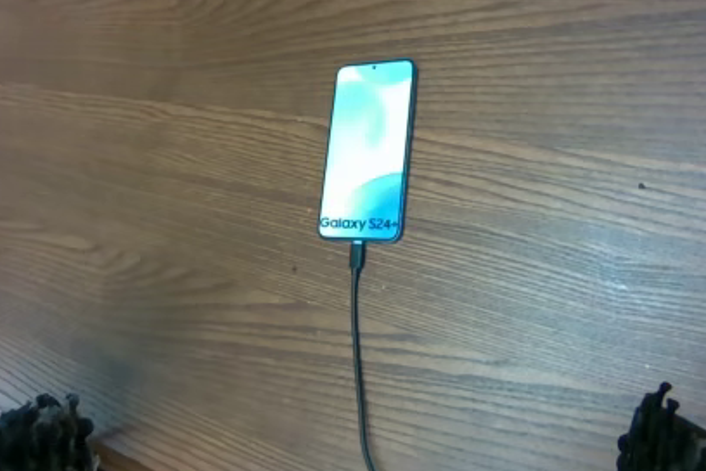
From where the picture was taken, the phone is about 19.3 in away.
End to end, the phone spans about 6.2 in.
